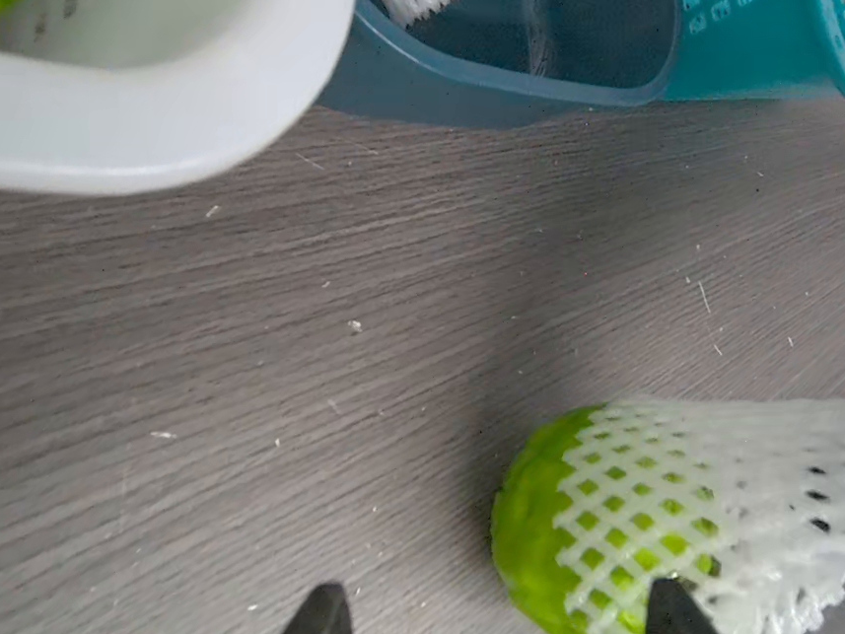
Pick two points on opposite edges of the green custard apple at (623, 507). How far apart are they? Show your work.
Real size ≈ 6.4 cm
Opposite edges: (529, 616), (678, 445)
Size in the image = √((678 - 529)² + (616 - 445)²) = 227 px
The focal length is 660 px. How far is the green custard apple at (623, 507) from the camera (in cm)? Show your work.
Depth = focal length × real size / size in the image = 660 × 6.4 / 227 = 18.6 cm
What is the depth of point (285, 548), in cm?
18.2
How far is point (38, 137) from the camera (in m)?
0.070
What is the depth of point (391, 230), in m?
0.224
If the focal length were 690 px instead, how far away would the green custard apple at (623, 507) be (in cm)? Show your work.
Depth = focal length × real size / size in the image = 690 × 6.4 / 227 = 19.5 cm
